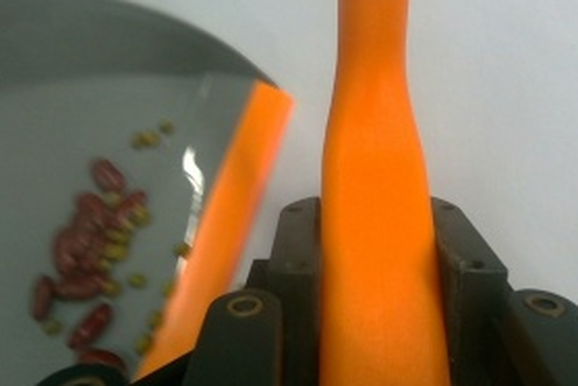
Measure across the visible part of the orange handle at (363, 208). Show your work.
Actual size: about 2.2 cm
Edges: (324, 210), (430, 207)
Size in pixels = sqrt((430 - 324)^2 + (210 - 207)^2) = 106 px
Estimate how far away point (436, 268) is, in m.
0.085
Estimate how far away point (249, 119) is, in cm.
17.3
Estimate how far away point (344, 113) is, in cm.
10.7
